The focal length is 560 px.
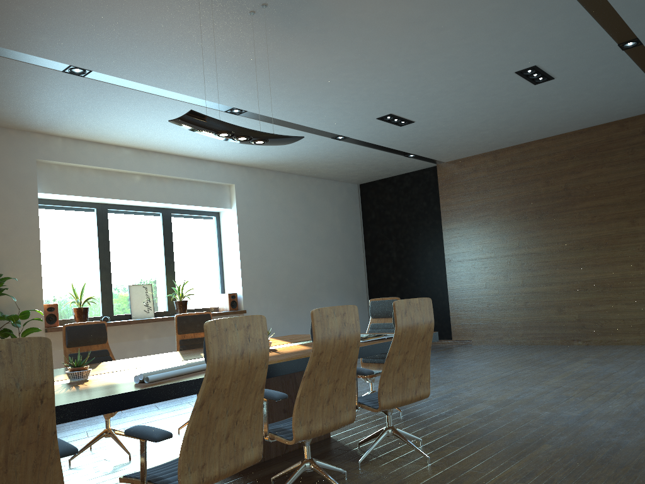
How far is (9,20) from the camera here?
472 centimetres

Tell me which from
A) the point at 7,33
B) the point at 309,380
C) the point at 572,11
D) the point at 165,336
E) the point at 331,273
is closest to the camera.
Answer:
the point at 309,380

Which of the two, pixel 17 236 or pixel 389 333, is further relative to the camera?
pixel 17 236

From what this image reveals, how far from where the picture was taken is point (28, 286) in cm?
736

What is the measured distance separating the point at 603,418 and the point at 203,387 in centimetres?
371

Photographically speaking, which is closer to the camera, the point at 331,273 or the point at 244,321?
the point at 244,321

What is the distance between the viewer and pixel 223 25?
5.09m

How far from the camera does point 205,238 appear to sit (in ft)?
33.5

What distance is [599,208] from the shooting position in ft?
31.0

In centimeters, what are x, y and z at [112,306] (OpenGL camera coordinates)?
(-329, -61, -873)

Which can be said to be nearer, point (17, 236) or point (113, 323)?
point (17, 236)

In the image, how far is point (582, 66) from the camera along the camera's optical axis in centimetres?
676

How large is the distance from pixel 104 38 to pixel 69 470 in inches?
149

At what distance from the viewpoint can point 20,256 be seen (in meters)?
7.32

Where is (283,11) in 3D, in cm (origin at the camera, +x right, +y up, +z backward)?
(-34, 226, -491)

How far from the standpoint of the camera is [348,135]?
29.3 ft

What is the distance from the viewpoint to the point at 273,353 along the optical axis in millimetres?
4054

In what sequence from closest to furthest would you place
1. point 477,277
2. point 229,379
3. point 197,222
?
point 229,379 < point 197,222 < point 477,277

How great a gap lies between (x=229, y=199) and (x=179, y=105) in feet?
10.8

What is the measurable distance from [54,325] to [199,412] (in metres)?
6.12

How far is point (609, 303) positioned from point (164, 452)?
7804 millimetres

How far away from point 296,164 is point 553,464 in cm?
791

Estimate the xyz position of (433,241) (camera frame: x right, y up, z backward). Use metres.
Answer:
(2.32, 0.55, -11.69)
